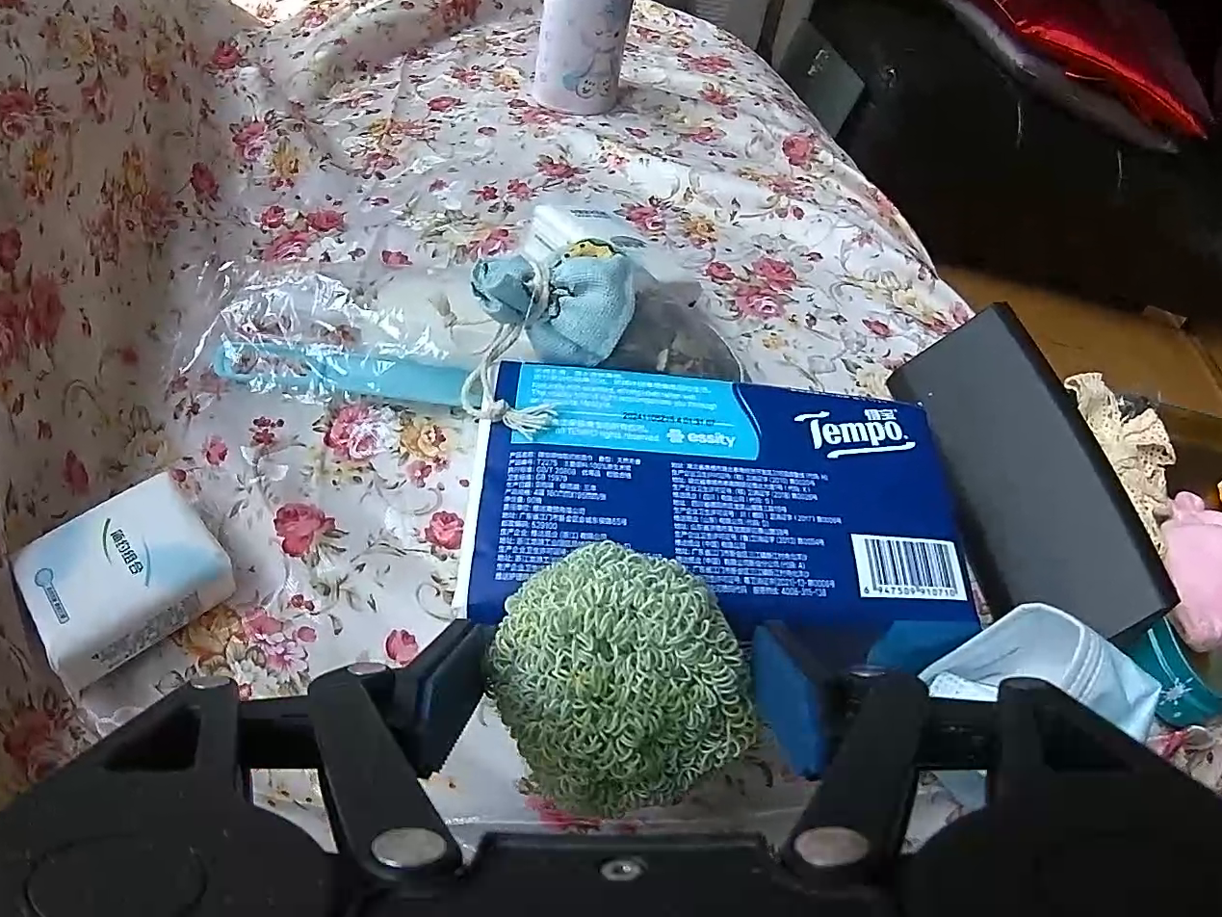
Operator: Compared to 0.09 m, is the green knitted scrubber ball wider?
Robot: no
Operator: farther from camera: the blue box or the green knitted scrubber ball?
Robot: the blue box
